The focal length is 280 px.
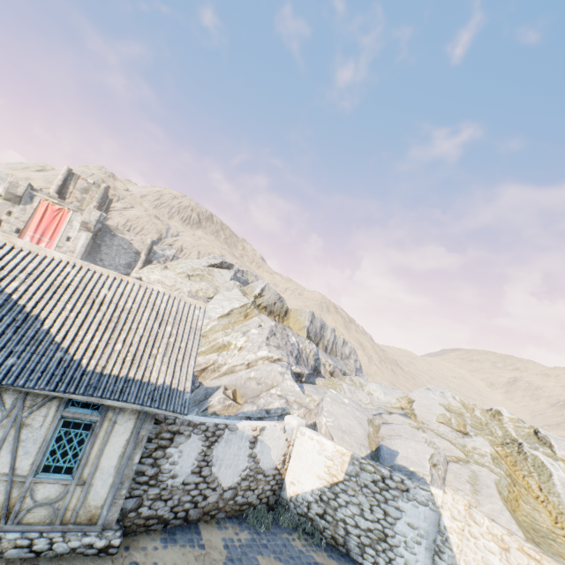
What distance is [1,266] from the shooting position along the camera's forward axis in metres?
7.36

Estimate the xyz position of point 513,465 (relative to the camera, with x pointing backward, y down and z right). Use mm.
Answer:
(-12719, 8247, 10394)

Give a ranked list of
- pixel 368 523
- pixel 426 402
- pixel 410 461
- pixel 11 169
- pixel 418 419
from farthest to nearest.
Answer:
pixel 11 169 → pixel 426 402 → pixel 418 419 → pixel 410 461 → pixel 368 523

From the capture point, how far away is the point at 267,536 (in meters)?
9.13

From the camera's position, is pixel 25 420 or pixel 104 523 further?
pixel 104 523

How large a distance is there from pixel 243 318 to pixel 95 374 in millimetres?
24266

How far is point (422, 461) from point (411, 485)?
154 cm

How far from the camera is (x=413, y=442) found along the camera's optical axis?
468 inches

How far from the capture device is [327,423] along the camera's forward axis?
516 inches

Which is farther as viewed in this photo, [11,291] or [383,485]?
[383,485]

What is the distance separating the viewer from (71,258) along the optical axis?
852 centimetres

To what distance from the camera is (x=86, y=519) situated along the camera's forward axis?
6719mm

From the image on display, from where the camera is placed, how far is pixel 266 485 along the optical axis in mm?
10469

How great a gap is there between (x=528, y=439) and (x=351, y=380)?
1292cm

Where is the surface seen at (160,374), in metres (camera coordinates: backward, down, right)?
(-7.79, 2.54, -3.37)

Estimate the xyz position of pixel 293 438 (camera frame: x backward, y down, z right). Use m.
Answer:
(-11.27, 6.21, 0.44)

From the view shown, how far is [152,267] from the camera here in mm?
39469

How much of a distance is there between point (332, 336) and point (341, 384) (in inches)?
494

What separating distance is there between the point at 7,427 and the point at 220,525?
21.8 feet

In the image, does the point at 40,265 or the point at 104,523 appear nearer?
the point at 104,523

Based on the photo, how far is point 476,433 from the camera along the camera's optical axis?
14.8 meters

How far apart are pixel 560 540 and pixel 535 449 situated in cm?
429

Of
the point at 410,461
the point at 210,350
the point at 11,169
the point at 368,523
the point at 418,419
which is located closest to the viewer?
the point at 368,523
